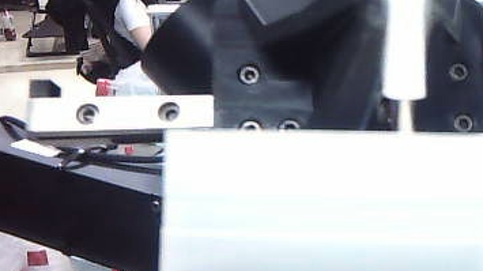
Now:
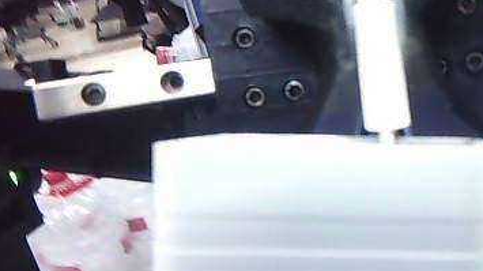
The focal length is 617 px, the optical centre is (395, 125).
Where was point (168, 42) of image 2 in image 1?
[109, 74]
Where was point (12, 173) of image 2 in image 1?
out of view
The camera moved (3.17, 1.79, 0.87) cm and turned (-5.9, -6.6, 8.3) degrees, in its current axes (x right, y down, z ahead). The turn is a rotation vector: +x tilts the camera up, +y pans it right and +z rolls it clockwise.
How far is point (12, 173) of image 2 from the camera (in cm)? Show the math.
Match in image 1: out of view, so can't triangulate
Depth ~ 37.4 cm
